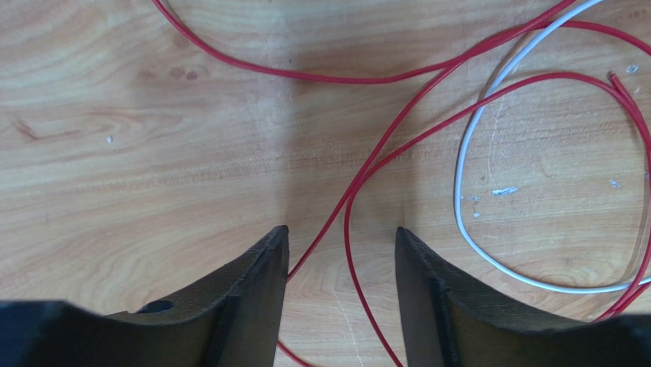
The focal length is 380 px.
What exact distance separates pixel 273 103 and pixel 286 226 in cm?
4.9

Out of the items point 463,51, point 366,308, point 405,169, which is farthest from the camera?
point 366,308

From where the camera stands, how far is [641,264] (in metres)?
0.140

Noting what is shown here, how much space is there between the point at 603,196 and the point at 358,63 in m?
0.101

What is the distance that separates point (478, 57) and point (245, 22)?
0.076m

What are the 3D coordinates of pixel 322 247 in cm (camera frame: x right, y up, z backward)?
(-0.1, -2.7, -15.8)

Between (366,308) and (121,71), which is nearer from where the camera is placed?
(121,71)

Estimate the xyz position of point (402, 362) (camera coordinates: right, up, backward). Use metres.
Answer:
(0.038, -0.089, -0.182)

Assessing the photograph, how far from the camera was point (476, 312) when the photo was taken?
0.226 ft

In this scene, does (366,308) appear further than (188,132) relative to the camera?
Yes

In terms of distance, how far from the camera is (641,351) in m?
0.030

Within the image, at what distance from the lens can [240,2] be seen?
121mm

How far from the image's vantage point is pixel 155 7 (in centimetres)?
12.6

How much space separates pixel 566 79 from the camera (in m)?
0.117

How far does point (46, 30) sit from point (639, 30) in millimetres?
193

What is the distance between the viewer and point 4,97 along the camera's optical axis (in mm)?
149

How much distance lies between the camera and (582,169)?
5.06 inches
